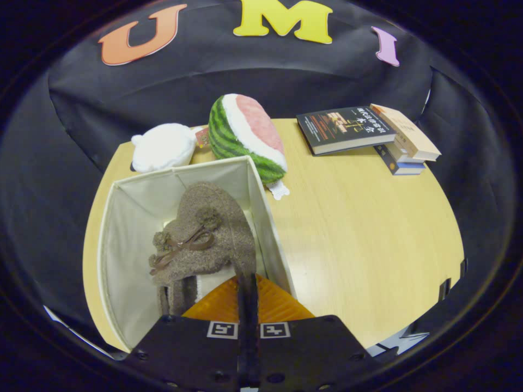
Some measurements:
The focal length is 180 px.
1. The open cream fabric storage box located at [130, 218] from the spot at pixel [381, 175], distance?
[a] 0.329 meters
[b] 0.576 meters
[b] 0.576 meters
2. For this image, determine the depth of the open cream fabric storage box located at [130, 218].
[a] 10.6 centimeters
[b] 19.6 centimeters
[b] 19.6 centimeters
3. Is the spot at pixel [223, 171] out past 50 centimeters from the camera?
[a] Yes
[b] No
[b] No
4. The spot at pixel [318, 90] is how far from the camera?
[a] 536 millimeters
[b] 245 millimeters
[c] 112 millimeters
[a] 536 millimeters
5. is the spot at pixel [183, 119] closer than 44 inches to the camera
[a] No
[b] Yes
[b] Yes
